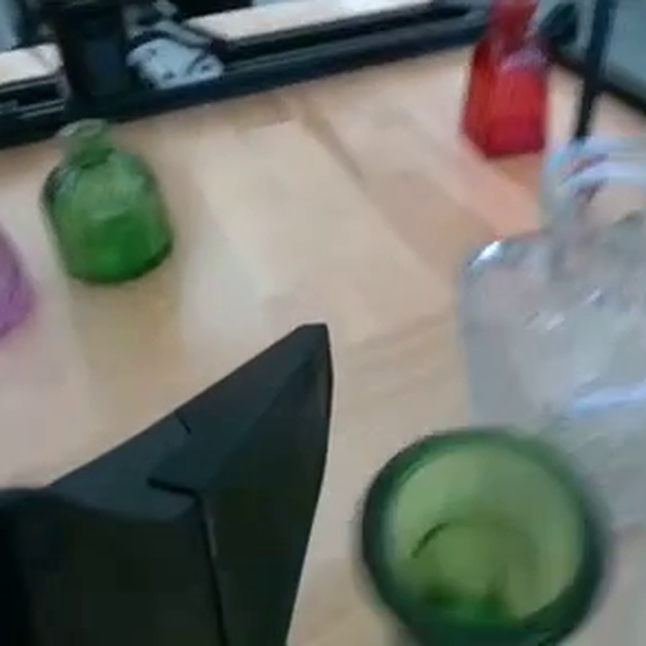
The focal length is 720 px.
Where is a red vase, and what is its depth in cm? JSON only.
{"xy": [508, 78], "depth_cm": 49.1}
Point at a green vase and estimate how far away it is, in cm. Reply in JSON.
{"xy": [104, 203], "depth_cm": 38.5}
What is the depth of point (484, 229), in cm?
44.8
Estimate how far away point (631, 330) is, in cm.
17.1
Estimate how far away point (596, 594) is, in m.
0.097
